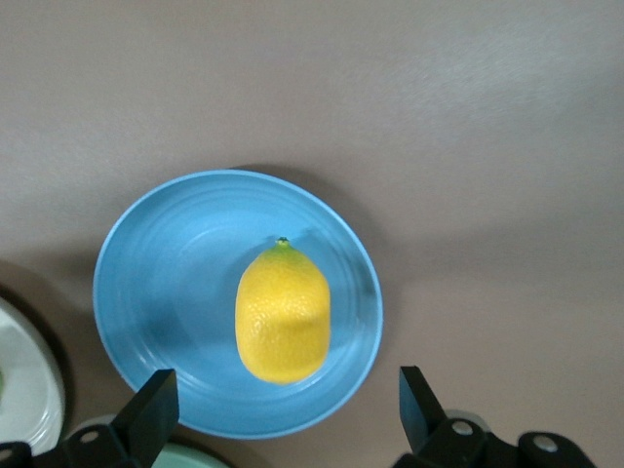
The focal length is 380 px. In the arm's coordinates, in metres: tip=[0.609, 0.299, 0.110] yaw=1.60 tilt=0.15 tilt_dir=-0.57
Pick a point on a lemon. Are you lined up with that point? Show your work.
Lemon: at (283, 296)
Where the gripper would land: (302, 317)
Offset right in the image ≈ -0.011 m
Offset up in the image ≈ 0.011 m
Image right, in the arm's axes = (cos(yaw), sin(yaw)) = (cos(1.60), sin(1.60)) = (-0.029, 1.000)
Image up, in the arm's axes = (-sin(yaw), cos(yaw)) = (-1.000, -0.029)
Move = offset right × image right + offset up × image up = -0.011 × (-0.029, 1.000) + 0.011 × (-1.000, -0.029) = (-0.011, -0.011) m
New position = tip + move = (0.609, 0.299) + (-0.011, -0.011) = (0.598, 0.288) m
Length of the move = √((-0.011)² + (-0.011)²) = 0.016 m
Lined up (within 0.02 m)? 0.016 < 0.02, so yes
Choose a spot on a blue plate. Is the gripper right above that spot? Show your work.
Blue plate: at (178, 251)
Where the gripper would land: (302, 317)
Offset right in the image ≈ -0.092 m
Offset up in the image ≈ 0.024 m
Image right, in the arm's axes = (cos(yaw), sin(yaw)) = (cos(1.60), sin(1.60)) = (-0.029, 1.000)
Image up, in the arm's axes = (-sin(yaw), cos(yaw)) = (-1.000, -0.029)
Move = offset right × image right + offset up × image up = -0.092 × (-0.029, 1.000) + 0.024 × (-1.000, -0.029) = (-0.021, -0.093) m
New position = tip + move = (0.609, 0.299) + (-0.021, -0.093) = (0.588, 0.206) m
Length of the move = √((-0.021)² + (-0.093)²) = 0.095 m
Lined up (within 0.02 m)? 0.095 ≥ 0.02, so no
